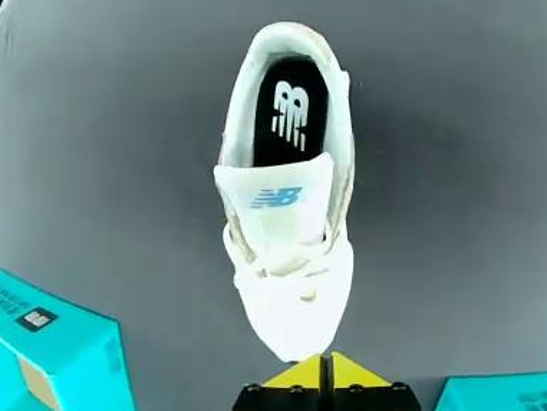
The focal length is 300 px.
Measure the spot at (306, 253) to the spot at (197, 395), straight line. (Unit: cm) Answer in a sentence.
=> The estimated distance from the spot at (197, 395) to the spot at (306, 253) is 28.6 cm.
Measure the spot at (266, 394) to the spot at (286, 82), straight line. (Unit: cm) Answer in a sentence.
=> The estimated distance from the spot at (286, 82) to the spot at (266, 394) is 22.9 cm.
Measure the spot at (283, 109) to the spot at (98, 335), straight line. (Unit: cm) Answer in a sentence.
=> The estimated distance from the spot at (98, 335) to the spot at (283, 109) is 33.3 cm.
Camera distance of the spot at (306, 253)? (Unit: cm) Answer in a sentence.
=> Looking through the camera, the spot at (306, 253) is about 19.8 cm away.
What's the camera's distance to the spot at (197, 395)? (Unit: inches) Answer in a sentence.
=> Relative to the camera, the spot at (197, 395) sits at a depth of 13.2 in.
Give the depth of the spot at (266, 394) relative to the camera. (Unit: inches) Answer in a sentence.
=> Along the camera's viewing axis, the spot at (266, 394) is 3.2 in out.
